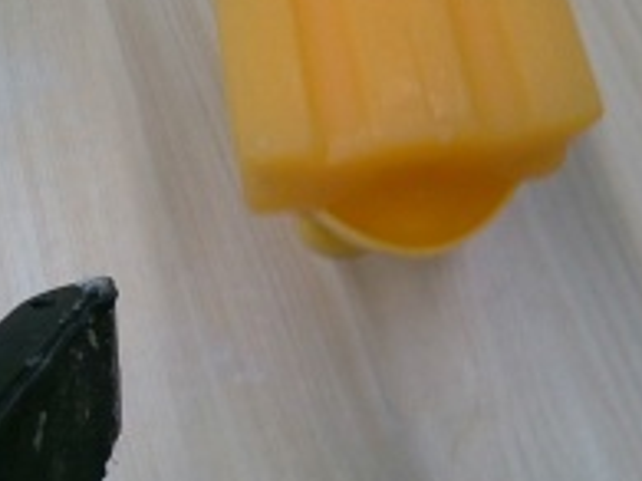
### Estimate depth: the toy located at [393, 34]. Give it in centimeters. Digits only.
14.1

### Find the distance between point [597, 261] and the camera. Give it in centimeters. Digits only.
21.8

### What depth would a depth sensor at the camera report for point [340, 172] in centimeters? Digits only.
13.9

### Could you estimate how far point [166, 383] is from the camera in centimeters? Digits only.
20.1

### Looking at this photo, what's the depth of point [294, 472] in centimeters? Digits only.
19.3

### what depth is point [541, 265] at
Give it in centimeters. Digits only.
21.7

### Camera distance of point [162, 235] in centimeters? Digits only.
21.7

